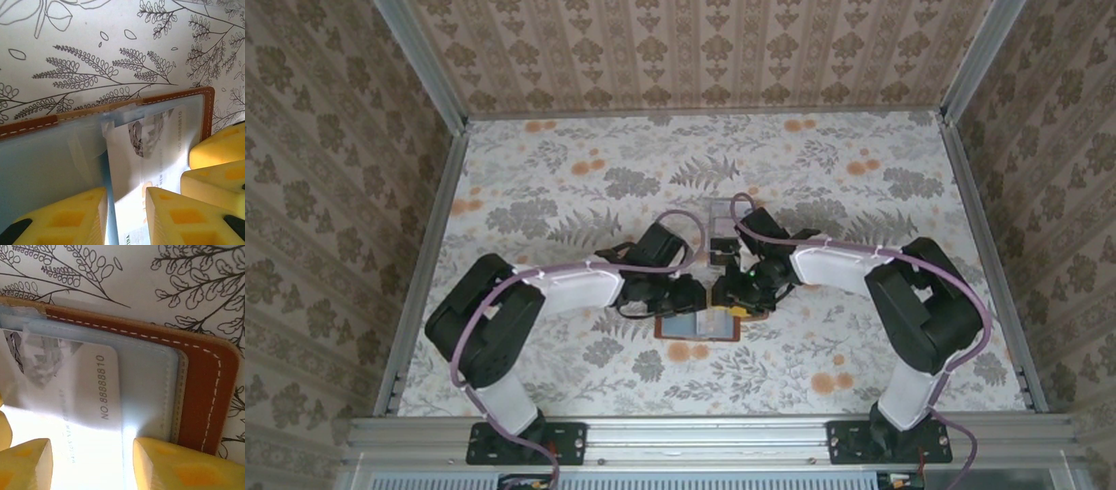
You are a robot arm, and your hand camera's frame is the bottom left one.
**How far must I translate sideways so my jaws align with the card at column 68, row 377?**
left 0.9 cm

**Looking through the wrist camera, do I go up or down to face the card at column 68, row 377 head-on?**
up

